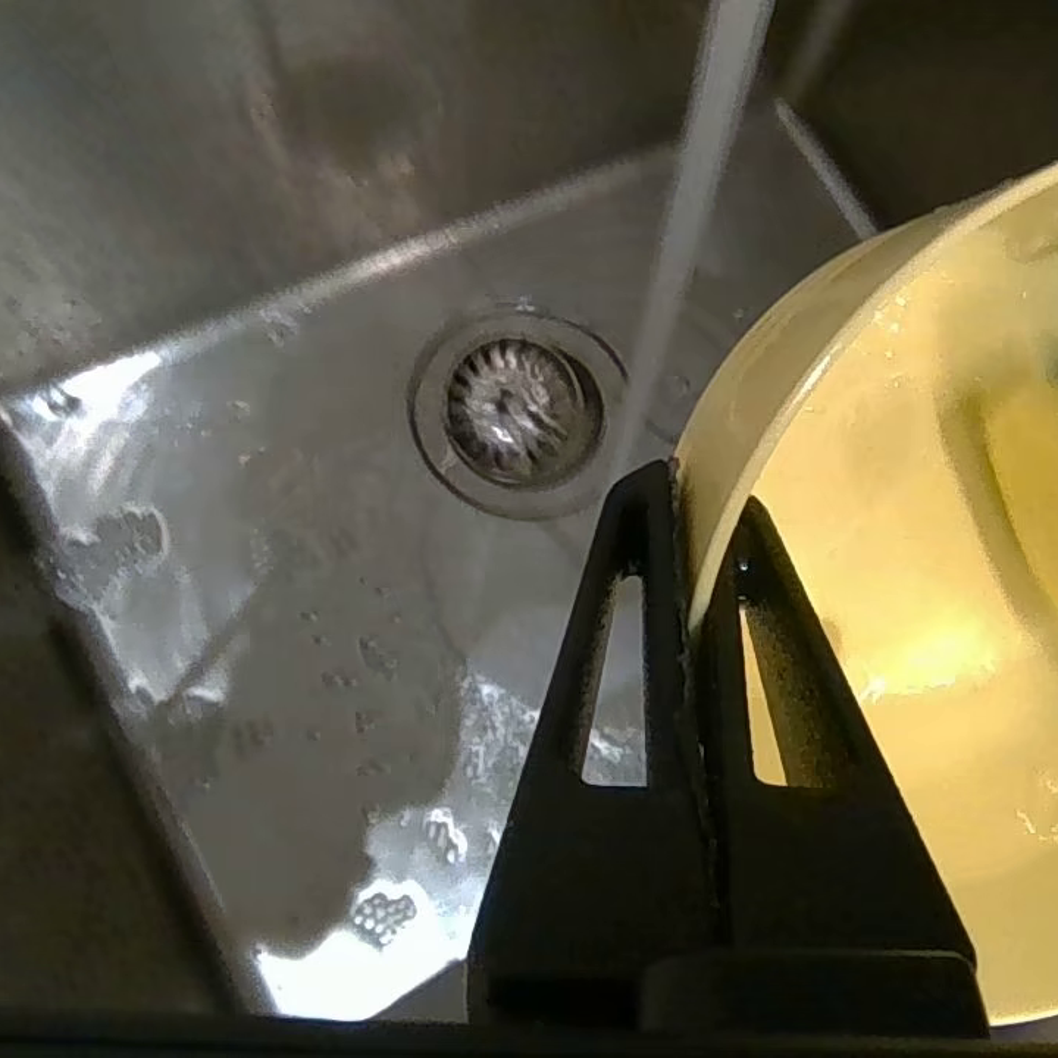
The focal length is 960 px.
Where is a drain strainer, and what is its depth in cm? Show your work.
Position in the image: (516, 384)
Endpoints: (412, 386), (605, 434)
Span in the image = √((605 - 412)² + (434 - 386)²) = 199 px
Real span ≈ 10.1 cm
Depth = focal length × real span / span in the image = 960 × 10.1 / 199 = 48.7 cm
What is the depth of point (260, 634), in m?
0.436
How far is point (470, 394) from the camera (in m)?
0.486
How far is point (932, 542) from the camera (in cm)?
17.9
